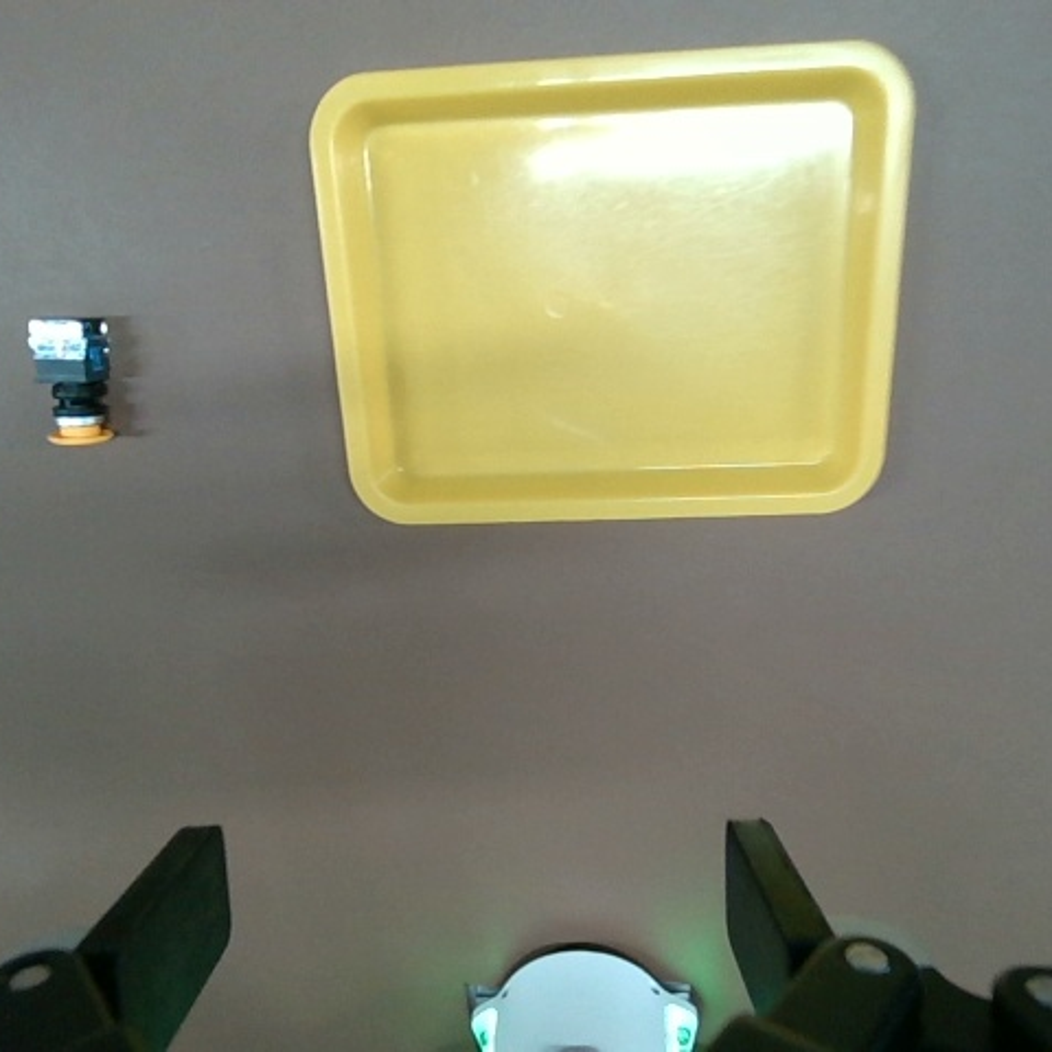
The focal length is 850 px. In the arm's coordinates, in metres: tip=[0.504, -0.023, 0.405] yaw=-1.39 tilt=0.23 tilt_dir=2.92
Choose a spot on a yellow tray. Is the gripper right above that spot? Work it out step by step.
Yellow tray: at (616, 288)
Going straight down, the gripper lands at: (565, 422)
Offset right in the image ≈ 0.031 m
Offset up in the image ≈ 0.084 m
Image right, in the arm's axes = (cos(yaw), sin(yaw)) = (cos(-1.39), sin(-1.39)) = (0.180, -0.984)
Image up, in the arm's axes = (-sin(yaw), cos(yaw)) = (0.984, 0.180)
Move = offset right · image right + offset up · image up = 0.031 · (0.180, -0.984) + 0.084 · (0.984, 0.180) = (0.088, -0.015) m
Target = tip + move = (0.504, -0.023) + (0.088, -0.015) = (0.592, -0.038) m
Distance to move = √(0.088² + (-0.015)²) = 0.089 m
Lined up (within 0.02 m)? 0.089 ≥ 0.02, so no
